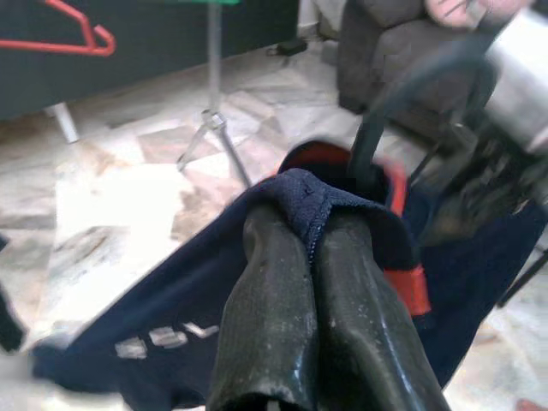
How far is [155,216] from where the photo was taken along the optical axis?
3.503 feet

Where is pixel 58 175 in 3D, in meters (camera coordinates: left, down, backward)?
(0.737, -0.111, -1.166)

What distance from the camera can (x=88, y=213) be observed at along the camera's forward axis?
105.8 centimetres

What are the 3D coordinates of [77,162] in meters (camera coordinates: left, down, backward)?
(0.705, -0.165, -1.222)

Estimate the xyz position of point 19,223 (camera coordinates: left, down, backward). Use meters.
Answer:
(0.759, 0.046, -1.015)

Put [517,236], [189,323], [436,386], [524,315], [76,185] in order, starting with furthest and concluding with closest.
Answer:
[76,185] → [524,315] → [517,236] → [189,323] → [436,386]

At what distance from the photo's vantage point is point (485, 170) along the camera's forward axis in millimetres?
164

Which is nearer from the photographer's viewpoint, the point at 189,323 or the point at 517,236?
the point at 189,323

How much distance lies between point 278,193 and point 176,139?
4.425ft

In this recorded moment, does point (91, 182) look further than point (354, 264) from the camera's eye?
Yes

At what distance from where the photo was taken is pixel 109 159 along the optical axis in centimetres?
124.5

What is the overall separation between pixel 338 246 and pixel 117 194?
117.9 centimetres

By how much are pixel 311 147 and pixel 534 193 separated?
0.372 feet

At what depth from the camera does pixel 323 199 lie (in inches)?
3.07

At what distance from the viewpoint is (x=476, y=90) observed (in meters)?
0.146

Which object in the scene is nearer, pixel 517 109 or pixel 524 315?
pixel 517 109

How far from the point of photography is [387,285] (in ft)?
0.210

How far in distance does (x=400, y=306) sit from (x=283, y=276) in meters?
0.022

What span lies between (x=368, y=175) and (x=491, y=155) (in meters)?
0.079

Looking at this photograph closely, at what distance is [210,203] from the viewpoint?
1122 mm

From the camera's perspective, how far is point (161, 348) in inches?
7.82

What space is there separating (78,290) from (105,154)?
1.884 ft

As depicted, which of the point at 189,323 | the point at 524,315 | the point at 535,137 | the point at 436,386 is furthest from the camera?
the point at 524,315
